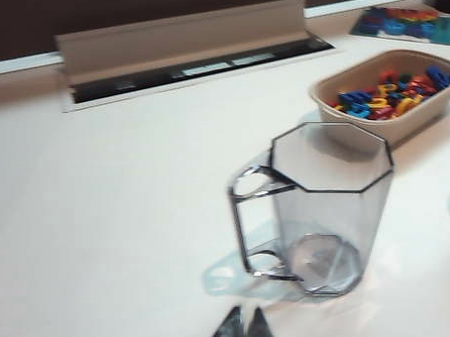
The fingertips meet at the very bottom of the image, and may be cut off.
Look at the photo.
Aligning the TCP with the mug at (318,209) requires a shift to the right.
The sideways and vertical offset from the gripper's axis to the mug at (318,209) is 1.0 inches to the right and 3.2 inches down.
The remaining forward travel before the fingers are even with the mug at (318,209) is 5.9 inches.
